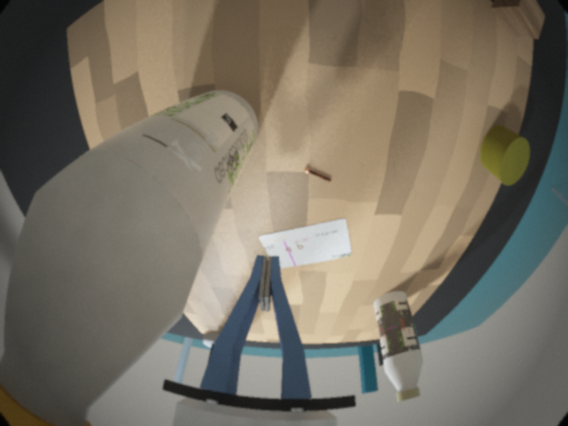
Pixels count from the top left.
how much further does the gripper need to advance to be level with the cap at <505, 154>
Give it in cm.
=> around 3.2 centimetres
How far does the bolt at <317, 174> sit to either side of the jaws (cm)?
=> 3.4 centimetres right
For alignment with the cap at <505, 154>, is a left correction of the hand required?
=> no
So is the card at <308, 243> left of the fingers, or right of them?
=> right
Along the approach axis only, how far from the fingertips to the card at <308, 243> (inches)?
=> around 2.6 inches
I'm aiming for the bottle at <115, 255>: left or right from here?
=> left
